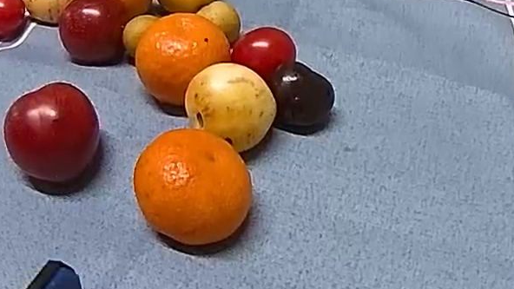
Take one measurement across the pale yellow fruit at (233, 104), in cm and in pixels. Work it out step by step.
True size ≈ 3.8 cm
Edge pixels: (190, 82), (272, 125)
Apparent size = sqrt((272 - 190)^2 + (125 - 82)^2) = 93 px
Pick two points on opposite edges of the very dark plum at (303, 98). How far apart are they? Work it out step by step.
True size ≈ 3.4 cm
Edge pixels: (297, 61), (309, 133)
Apparent size = sqrt((309 - 297)^2 + (133 - 61)^2) = 73 px
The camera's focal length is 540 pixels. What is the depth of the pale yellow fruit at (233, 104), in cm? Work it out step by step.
Depth = focal length * true size / apparent size = 540 * 3.8 / 93 = 22.1 cm
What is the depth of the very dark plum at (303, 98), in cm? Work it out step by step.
Depth = focal length * true size / apparent size = 540 * 3.4 / 73 = 25.2 cm
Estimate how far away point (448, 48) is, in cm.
30.3
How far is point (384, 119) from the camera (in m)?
0.257
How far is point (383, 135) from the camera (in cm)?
24.9
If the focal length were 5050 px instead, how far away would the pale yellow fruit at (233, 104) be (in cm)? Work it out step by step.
Depth = focal length * true size / apparent size = 5050 * 3.8 / 93 = 206.3 cm
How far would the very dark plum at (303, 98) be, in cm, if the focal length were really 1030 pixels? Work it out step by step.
Depth = focal length * true size / apparent size = 1030 * 3.4 / 73 = 48.0 cm
